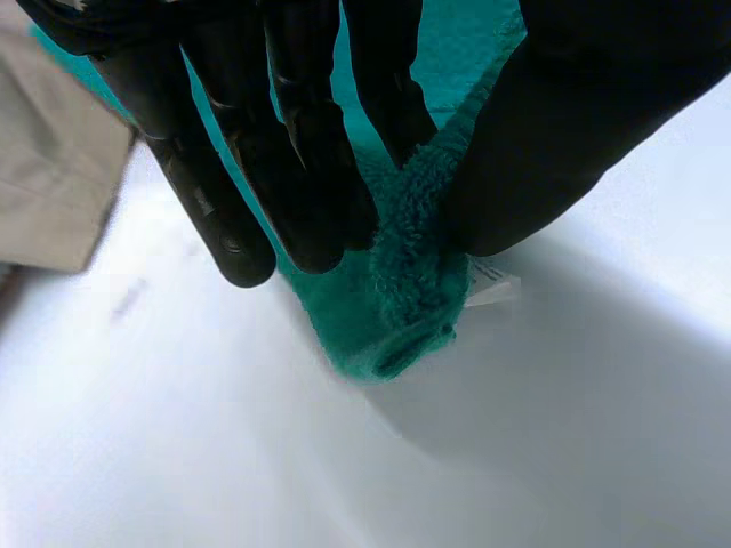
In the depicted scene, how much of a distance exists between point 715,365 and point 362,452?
0.432ft

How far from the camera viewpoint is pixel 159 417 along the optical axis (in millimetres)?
216

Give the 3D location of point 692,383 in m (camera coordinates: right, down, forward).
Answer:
(0.113, 0.037, 0.155)

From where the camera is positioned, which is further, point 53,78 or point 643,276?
point 53,78

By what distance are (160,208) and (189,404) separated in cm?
12.4

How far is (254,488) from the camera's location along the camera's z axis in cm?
18.9

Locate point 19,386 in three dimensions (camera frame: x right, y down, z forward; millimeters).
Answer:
(-203, 64, 260)

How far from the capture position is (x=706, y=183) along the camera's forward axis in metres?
0.175

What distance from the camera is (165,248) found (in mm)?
254

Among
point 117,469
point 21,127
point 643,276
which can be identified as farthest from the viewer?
point 21,127

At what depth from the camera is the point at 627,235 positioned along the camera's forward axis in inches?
6.95

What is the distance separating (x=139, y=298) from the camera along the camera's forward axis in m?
0.243

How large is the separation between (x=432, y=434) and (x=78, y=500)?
6.91 inches

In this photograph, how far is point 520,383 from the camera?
0.562ft

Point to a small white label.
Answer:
(496, 281)

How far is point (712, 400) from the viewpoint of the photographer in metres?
0.151

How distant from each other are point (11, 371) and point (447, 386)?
259 millimetres

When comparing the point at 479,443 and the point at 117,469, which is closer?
the point at 479,443
